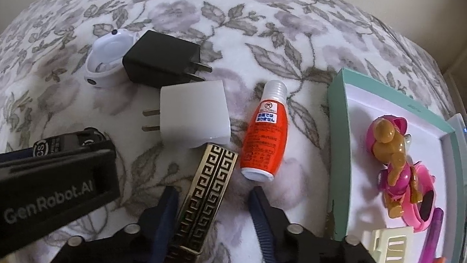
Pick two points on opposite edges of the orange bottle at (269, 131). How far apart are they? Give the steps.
True size ≈ 2.7 cm
Endpoints: (248, 124), (287, 138)
Size in the image = √((287 - 248)² + (138 - 124)²) = 41 px
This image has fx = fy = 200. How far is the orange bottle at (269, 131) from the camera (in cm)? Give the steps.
Depth = focal length × true size / size in the image = 200 × 2.7 / 41 = 13.2 cm
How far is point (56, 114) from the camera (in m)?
0.152
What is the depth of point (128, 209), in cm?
12.0
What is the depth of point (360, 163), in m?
0.126
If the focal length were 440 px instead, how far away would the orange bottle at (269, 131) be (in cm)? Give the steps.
Depth = focal length × true size / size in the image = 440 × 2.7 / 41 = 29.0 cm
